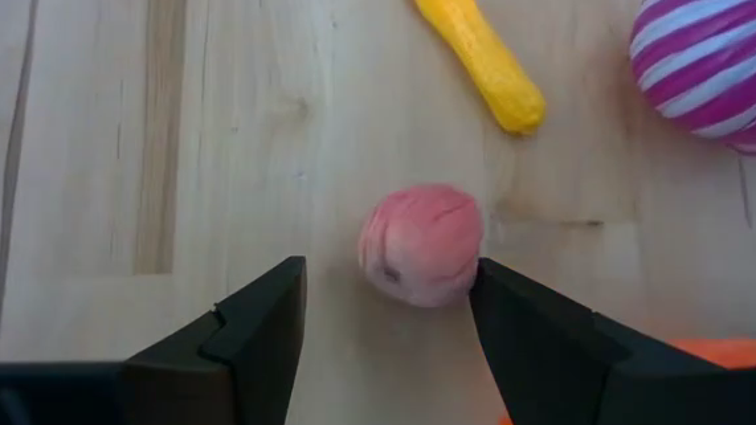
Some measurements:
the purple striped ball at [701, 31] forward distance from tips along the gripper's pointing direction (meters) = 0.01
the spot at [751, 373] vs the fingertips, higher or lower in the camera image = lower
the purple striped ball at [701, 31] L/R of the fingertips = right
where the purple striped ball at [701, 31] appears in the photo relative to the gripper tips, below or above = above
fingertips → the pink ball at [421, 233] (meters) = 0.02
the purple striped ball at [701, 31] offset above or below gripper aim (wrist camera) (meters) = 0.06 up
